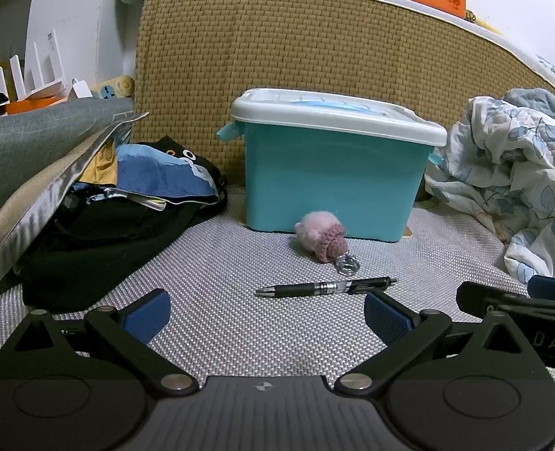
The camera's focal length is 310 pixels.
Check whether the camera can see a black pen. yes
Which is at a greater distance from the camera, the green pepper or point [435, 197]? no green pepper visible
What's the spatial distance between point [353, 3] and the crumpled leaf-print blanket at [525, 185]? 46.0 cm
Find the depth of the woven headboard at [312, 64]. 52.9 cm
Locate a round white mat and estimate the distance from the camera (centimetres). round white mat not found
